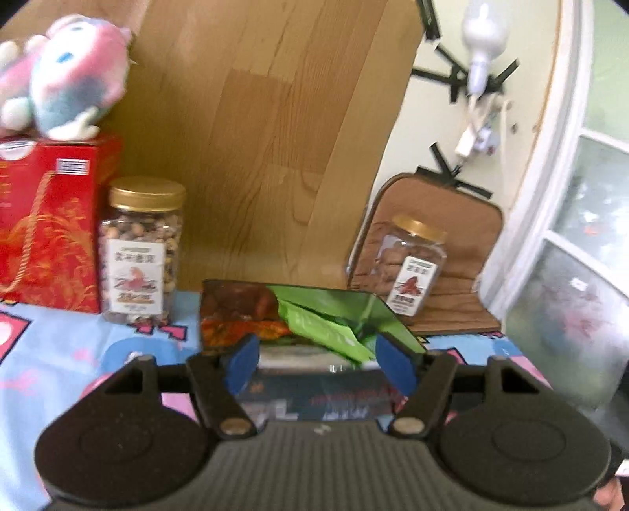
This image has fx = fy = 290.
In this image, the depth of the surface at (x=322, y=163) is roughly 41.7cm.
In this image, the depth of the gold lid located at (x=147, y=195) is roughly 24.1cm.
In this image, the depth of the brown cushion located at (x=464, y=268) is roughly 61.9cm.
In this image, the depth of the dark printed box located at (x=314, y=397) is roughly 21.4cm.
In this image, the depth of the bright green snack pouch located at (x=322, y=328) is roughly 26.8cm.
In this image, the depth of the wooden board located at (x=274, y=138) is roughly 37.3cm.
